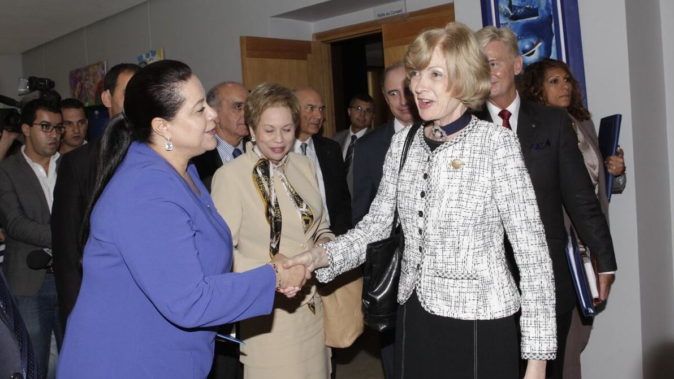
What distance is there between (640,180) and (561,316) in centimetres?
123

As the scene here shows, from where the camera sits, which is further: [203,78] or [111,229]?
[203,78]

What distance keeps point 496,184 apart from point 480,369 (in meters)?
0.61

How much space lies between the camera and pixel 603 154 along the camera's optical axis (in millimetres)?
3257

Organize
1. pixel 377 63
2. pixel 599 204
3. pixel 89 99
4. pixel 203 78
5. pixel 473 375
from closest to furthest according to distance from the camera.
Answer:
pixel 473 375
pixel 599 204
pixel 203 78
pixel 89 99
pixel 377 63

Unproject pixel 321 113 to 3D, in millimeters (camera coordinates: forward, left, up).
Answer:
(4547, 122, 595)

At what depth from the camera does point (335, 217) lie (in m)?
3.64

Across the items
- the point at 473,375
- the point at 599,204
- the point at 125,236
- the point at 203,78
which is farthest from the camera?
the point at 203,78

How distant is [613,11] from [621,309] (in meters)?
1.73

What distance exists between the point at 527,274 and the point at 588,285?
1.20 metres

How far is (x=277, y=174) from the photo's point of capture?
2.76 meters

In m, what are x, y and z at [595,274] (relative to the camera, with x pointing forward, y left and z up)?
(2.85, -1.27, -0.42)

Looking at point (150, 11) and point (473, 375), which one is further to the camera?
point (150, 11)

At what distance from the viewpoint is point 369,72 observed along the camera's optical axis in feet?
37.9

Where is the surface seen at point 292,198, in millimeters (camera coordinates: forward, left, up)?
(2733, 212, -43)

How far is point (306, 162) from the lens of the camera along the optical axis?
9.92 feet

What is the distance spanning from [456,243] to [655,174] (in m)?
2.36

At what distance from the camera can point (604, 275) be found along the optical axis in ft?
9.21

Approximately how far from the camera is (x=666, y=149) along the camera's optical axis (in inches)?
149

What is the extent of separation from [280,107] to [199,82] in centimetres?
95

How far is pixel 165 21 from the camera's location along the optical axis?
7518mm

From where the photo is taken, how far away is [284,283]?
6.62ft

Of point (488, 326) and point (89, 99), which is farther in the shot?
point (89, 99)
